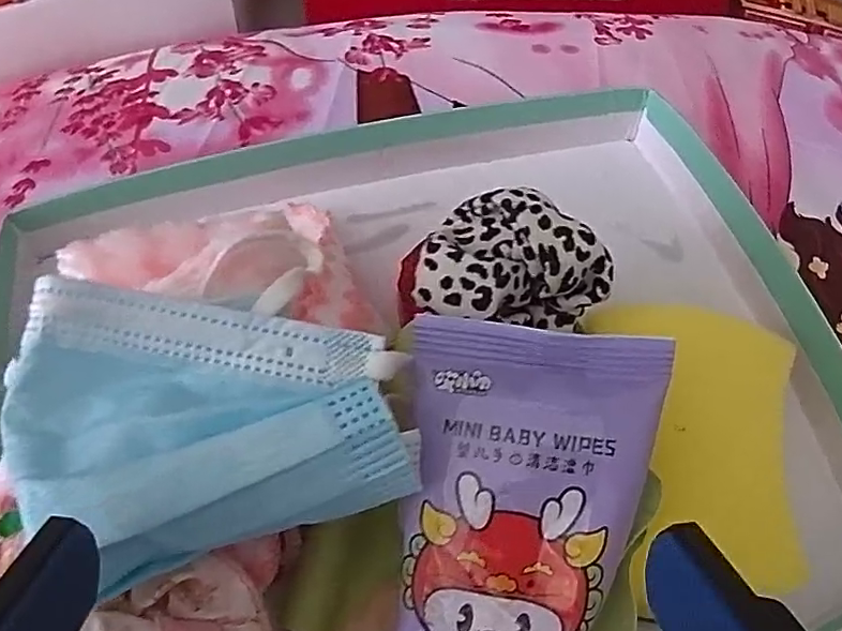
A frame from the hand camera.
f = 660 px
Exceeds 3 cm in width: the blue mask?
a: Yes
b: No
a: Yes
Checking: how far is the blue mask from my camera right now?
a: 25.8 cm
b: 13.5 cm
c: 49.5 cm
b: 13.5 cm
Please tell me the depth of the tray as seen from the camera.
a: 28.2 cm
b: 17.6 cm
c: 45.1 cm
a: 28.2 cm
